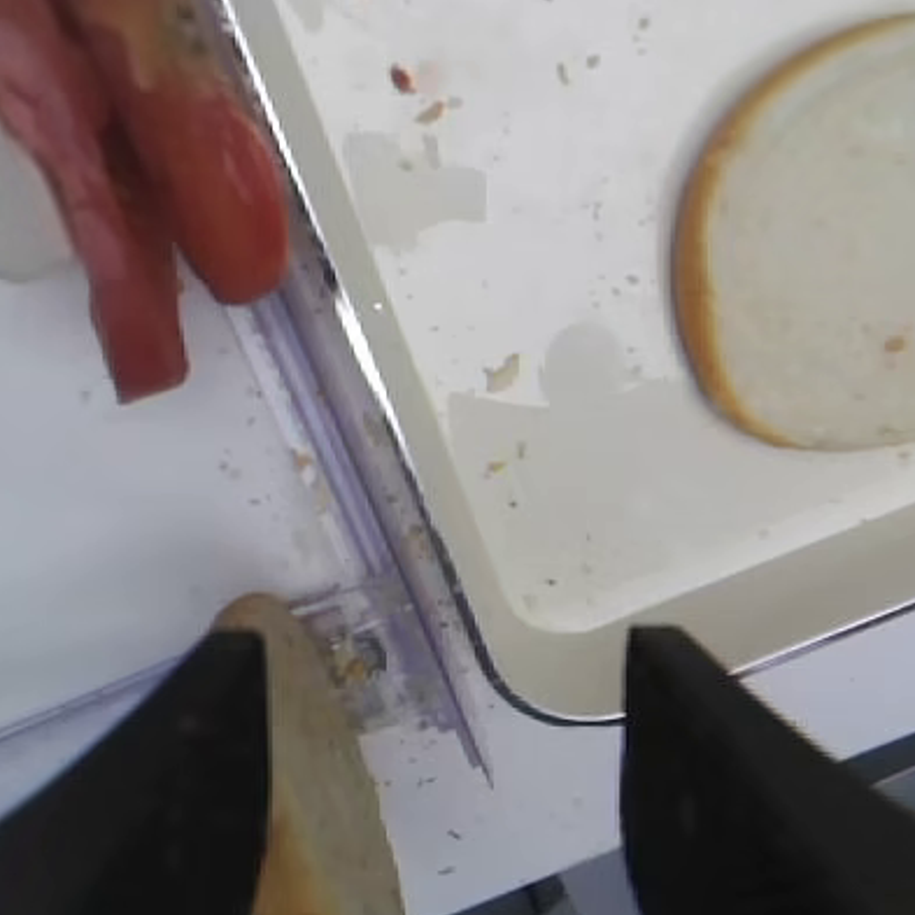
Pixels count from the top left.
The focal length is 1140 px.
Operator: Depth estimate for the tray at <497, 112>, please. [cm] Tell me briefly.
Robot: The tray at <497, 112> sits about 23 cm away.
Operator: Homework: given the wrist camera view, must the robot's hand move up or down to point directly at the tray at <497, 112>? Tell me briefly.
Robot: Direction: up.
